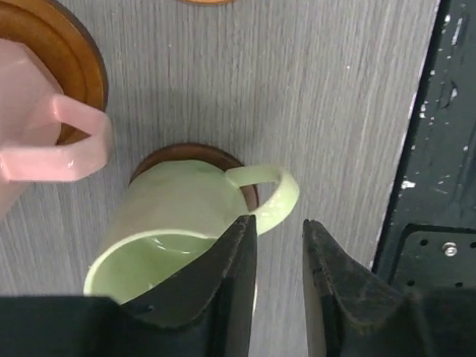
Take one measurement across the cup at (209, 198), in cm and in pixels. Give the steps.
Physical span ≈ 10.2 cm
Opposite edges: (101, 253), (274, 166)
Span in the image = √((274 - 101)² + (253 - 166)²) = 194 px
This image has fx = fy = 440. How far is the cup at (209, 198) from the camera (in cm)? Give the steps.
Depth = focal length · physical span / span in the image = 440 · 10.2 / 194 = 23.1 cm
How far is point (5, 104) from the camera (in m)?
0.186
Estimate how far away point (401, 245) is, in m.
0.333
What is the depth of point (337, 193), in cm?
31.6
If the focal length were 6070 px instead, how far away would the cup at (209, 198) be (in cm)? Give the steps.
Depth = focal length · physical span / span in the image = 6070 · 10.2 / 194 = 319.1 cm
